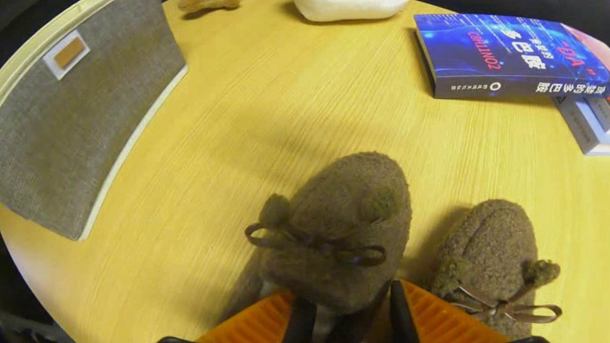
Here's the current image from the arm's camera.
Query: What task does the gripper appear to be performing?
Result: The gripper appears to be picking up or placing a fuzzy brown shoe.
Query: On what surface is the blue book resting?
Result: On a wooden table
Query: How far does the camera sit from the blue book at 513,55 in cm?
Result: 23.7
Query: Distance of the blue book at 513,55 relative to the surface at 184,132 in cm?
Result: 38.5
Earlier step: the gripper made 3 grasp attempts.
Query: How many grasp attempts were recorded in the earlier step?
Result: 3 grasp attempts
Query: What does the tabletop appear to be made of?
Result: Light-coloured wood
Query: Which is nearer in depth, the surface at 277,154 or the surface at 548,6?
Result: surface at 277,154
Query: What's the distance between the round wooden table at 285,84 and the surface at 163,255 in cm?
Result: 23.8
